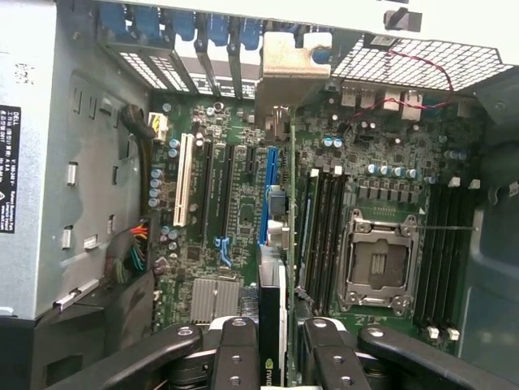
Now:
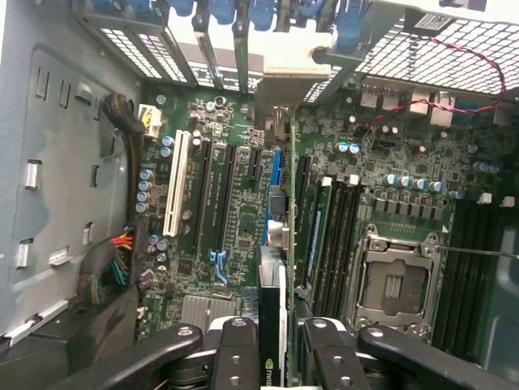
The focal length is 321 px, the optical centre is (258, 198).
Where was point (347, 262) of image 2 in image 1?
[336, 244]
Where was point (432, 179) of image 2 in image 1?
[408, 168]
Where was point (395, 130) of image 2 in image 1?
[373, 125]
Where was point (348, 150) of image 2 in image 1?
[332, 145]
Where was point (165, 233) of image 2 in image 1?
[175, 224]
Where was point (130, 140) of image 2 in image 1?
[141, 143]
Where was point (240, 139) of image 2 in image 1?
[237, 139]
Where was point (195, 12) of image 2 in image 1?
[196, 37]
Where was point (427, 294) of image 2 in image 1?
[409, 269]
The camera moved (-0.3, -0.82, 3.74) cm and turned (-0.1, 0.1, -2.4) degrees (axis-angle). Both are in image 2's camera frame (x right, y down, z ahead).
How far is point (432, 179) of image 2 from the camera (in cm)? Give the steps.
Same point in image 1: (408, 168)
Lens distortion: small
Without the rotation = (408, 168) rotated by (0.1, -0.1, 2.4) degrees = (408, 174)
Parallax in x = 408 - 432 = -24 px
Pixels from centre = 408 - 258 = 150 px
Depth = (focal length * move right - pixels from centre * move ahead) / parallax = (321 * (-0.3) - 150 * 3.74) / (-24) = (-96.3 - 561) / (-24) = -657.3 / (-24) = 27.4 cm
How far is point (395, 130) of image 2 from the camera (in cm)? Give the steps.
Same point in image 1: (373, 125)
Lens distortion: small
Without the rotation = (373, 125) rotated by (0.1, -0.1, 2.4) degrees = (375, 129)
Parallax in x = 375 - 395 = -20 px
Pixels from centre = 375 - 258 = 117 px
Depth = (focal length * move right - pixels from centre * move ahead) / parallax = (321 * (-0.3) - 117 * 3.74) / (-20) = (-96.3 - 437.58) / (-20) = -533.88 / (-20) = 26.7 cm
